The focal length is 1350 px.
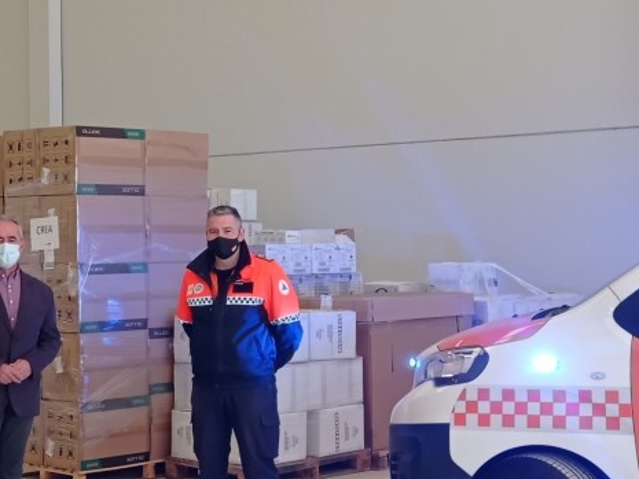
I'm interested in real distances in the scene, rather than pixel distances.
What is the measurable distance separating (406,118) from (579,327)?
218 inches

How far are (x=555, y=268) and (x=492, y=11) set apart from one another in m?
2.06

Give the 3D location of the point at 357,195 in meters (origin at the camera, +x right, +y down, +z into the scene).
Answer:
(0.31, -0.36, 11.49)

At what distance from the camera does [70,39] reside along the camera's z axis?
14.2 metres

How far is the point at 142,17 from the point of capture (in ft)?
43.9

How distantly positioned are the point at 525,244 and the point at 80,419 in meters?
3.71

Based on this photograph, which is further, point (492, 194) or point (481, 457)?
point (492, 194)

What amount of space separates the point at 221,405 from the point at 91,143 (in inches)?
115

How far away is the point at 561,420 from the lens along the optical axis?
579 cm

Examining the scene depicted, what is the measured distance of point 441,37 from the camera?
434 inches

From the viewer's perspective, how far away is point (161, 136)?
936cm

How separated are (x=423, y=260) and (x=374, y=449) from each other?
199 centimetres

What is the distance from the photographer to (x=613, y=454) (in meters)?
5.71

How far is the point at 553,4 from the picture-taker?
10359 millimetres

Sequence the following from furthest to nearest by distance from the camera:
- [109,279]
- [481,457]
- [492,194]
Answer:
[492,194], [109,279], [481,457]

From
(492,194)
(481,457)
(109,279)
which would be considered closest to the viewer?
(481,457)

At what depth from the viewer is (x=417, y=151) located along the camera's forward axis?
11.1 m

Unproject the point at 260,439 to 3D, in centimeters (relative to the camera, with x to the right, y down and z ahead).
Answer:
(-28, 97, 651)

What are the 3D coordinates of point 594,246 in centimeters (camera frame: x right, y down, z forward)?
(195, 6, 999)

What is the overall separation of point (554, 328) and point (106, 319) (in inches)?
153

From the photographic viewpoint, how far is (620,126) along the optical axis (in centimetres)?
991

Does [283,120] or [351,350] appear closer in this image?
[351,350]

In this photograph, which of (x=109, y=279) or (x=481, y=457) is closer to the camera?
(x=481, y=457)
